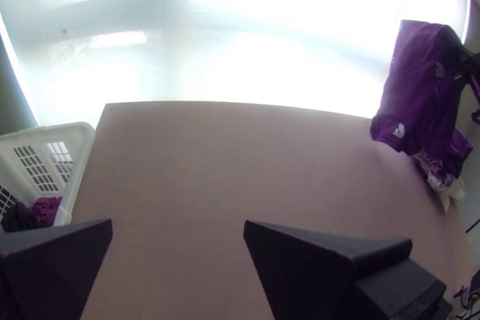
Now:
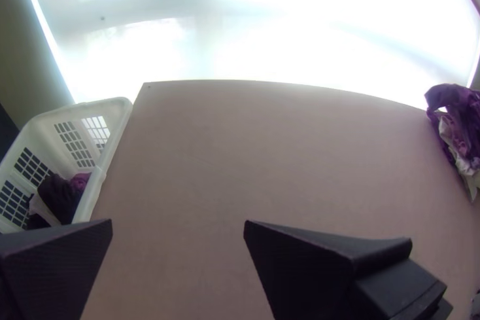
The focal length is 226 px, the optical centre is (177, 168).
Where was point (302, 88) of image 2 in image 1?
[273, 109]
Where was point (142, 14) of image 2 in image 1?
[106, 28]
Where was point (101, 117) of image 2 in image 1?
[61, 143]
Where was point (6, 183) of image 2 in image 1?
out of view
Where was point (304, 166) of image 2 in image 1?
[277, 199]
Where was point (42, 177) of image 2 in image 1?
[4, 204]
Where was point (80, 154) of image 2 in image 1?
[42, 178]
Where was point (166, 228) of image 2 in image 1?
[138, 273]
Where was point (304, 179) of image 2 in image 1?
[277, 213]
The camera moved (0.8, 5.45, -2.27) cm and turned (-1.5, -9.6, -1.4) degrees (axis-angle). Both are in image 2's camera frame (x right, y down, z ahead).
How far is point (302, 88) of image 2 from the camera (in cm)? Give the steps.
In image 1: (273, 109)
Lens distortion: too large to triangulate
Estimated depth ~ 50.2 cm
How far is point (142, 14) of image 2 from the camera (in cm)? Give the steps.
In image 1: (106, 28)
Lens distortion: too large to triangulate
Estimated depth ~ 56.0 cm
